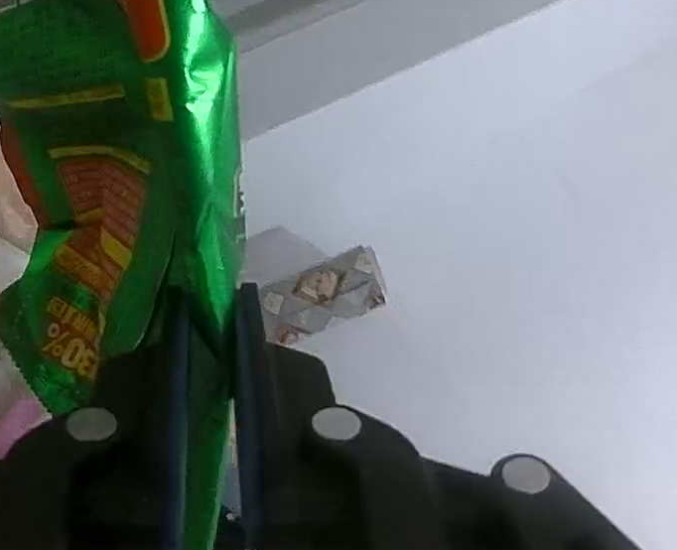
So how far is the spot at pixel (x=612, y=31) from the green snack wrapper at (x=101, y=49) (centimeters)?
Answer:
216 centimetres.
The spot at pixel (x=590, y=216) vs the green snack wrapper at (x=101, y=49): is the first one farther from the camera?
Answer:
Yes.
distance from camera to the spot at pixel (x=612, y=31) (centimeters)?
Answer:
184 centimetres.
checking depth order, the spot at pixel (x=486, y=163) or the spot at pixel (x=98, y=288) nearer the camera?
Answer:
The spot at pixel (x=98, y=288).
Let me know the depth of the spot at pixel (x=561, y=12). (Unit: centimeters)
Answer:
163 centimetres.
